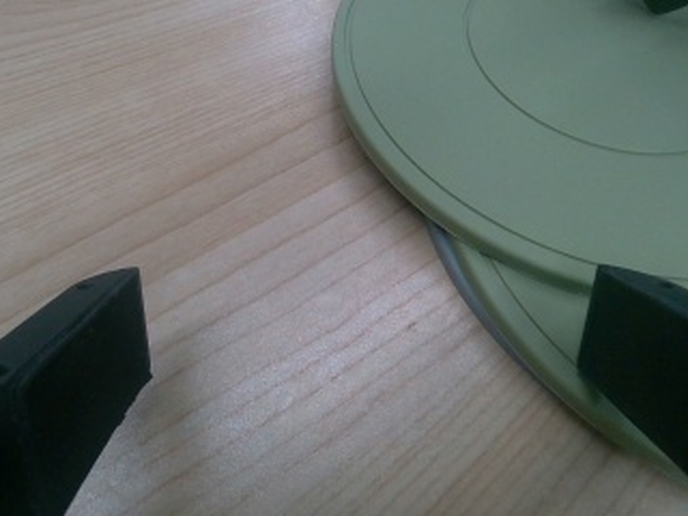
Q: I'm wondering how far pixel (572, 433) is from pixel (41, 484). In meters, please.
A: 0.103 meters
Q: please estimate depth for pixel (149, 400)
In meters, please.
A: 0.101 meters
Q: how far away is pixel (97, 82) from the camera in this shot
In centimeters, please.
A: 14.3 centimeters
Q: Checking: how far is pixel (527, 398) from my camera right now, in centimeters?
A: 10.9 centimeters
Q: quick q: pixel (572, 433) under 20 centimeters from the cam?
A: yes
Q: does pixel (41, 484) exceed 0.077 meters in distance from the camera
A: no
